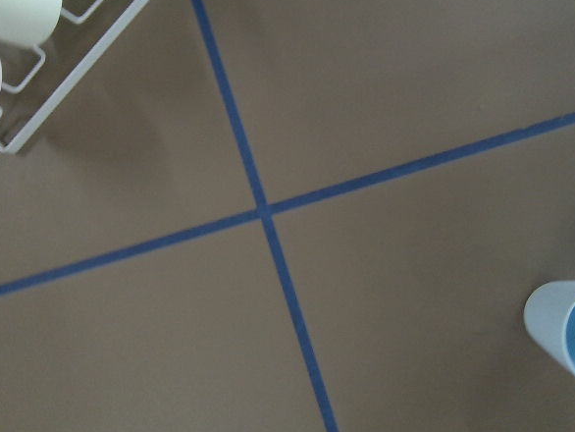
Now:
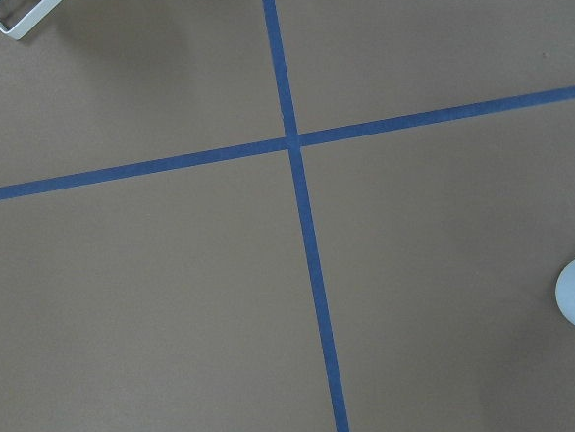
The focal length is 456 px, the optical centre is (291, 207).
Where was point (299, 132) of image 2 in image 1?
[269, 202]
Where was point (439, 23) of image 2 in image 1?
[381, 90]
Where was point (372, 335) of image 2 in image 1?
[358, 380]
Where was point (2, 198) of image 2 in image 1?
[14, 293]
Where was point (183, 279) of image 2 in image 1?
[181, 348]
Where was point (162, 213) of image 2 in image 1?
[155, 290]
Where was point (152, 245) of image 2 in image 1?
[150, 320]
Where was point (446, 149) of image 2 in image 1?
[403, 201]
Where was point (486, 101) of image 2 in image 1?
[433, 154]
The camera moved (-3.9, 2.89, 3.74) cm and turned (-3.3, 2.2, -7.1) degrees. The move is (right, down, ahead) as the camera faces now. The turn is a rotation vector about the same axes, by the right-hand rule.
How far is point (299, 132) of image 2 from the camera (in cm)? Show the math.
Same point in image 1: (269, 202)
Lens distortion: small
Without the rotation = (269, 202) rotated by (3.3, -2.2, 7.1) degrees = (254, 172)
Shift in x = 254 - 299 = -45 px
Pixels from centre = 254 - 291 = -37 px
Depth = (focal length * move right - pixels from centre * move ahead) / shift = (456 * (-3.9) - (-37) * 3.74) / (-45) = (-1778.4 - (-138.38)) / (-45) = -1640.02 / (-45) = 36.4 cm
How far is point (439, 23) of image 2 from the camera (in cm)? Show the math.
Same point in image 1: (381, 90)
Lens distortion: small
Without the rotation = (381, 90) rotated by (3.3, -2.2, 7.1) degrees = (380, 74)
Shift in x = 380 - 439 = -59 px
Pixels from centre = 380 - 291 = 89 px
Depth = (focal length * move right - pixels from centre * move ahead) / shift = (456 * (-3.9) - 89 * 3.74) / (-59) = (-1778.4 - 332.86) / (-59) = -2111.26 / (-59) = 35.8 cm
